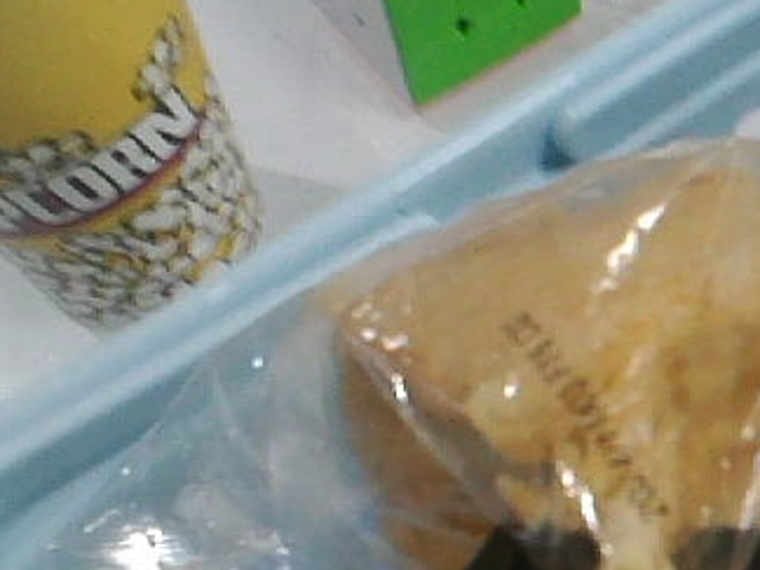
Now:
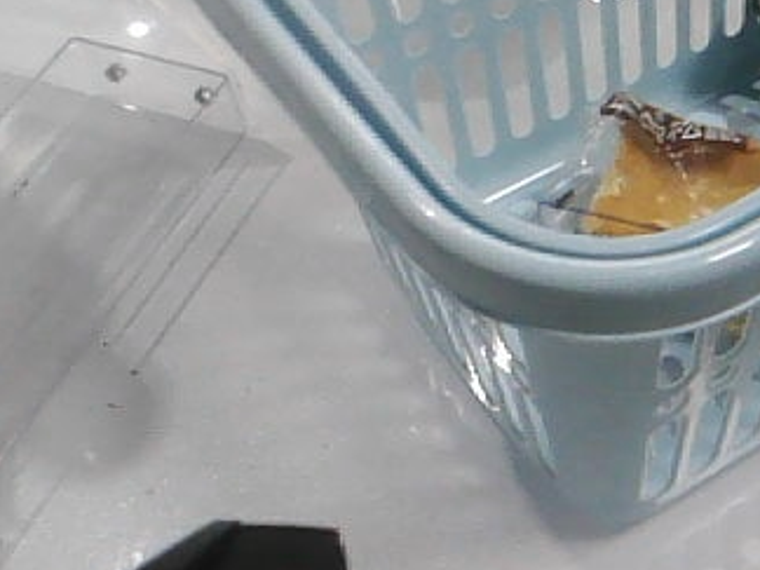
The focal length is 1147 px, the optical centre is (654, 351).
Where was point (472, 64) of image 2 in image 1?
hidden
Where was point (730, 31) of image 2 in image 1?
hidden
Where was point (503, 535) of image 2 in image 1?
out of view
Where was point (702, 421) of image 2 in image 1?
out of view
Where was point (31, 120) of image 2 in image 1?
out of view
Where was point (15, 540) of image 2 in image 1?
out of view
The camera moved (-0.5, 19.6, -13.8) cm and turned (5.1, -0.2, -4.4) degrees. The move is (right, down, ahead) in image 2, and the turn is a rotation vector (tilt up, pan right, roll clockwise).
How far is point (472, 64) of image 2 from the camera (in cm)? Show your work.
Same point in image 1: hidden, so can't triangulate
Depth by eye ~ 46.7 cm
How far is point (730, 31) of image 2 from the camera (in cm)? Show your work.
Same point in image 1: hidden, so can't triangulate
Depth by eye ~ 52.9 cm
